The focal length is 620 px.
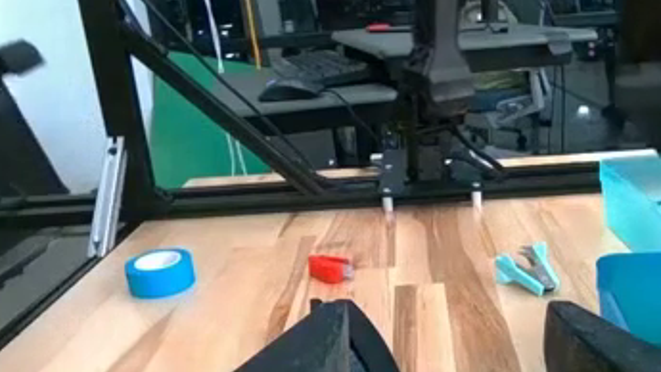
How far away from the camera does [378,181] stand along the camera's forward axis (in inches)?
31.90

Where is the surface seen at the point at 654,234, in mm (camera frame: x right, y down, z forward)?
(279, 42, 505)

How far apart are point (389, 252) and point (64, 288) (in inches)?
12.65

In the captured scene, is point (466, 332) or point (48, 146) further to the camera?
point (48, 146)

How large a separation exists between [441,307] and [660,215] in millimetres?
197

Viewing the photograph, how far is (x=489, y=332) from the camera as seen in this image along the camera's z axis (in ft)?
1.496

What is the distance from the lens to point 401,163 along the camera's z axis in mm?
818

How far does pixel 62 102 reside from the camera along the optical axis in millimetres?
3072

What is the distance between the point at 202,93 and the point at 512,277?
16.94 inches

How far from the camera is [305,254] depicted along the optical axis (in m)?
0.648

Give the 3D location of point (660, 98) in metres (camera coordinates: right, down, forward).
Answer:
(0.239, -0.064, 0.430)

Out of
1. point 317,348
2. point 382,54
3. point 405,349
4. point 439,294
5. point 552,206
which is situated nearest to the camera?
point 317,348

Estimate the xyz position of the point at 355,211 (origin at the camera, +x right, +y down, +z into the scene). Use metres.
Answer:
(0.032, 0.032, 0.759)

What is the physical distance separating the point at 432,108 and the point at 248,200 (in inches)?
10.29

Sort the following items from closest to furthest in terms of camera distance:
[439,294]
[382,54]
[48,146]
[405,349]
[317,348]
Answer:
[317,348]
[405,349]
[439,294]
[382,54]
[48,146]

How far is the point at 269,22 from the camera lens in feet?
11.805

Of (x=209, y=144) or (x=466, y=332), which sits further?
(x=209, y=144)

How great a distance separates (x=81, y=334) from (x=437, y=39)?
0.459 metres

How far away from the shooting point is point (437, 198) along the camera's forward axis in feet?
2.462

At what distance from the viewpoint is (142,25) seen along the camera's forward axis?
0.737 metres

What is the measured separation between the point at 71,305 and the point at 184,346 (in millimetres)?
156

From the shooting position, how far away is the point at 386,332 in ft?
1.558

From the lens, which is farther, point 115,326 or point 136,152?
point 136,152
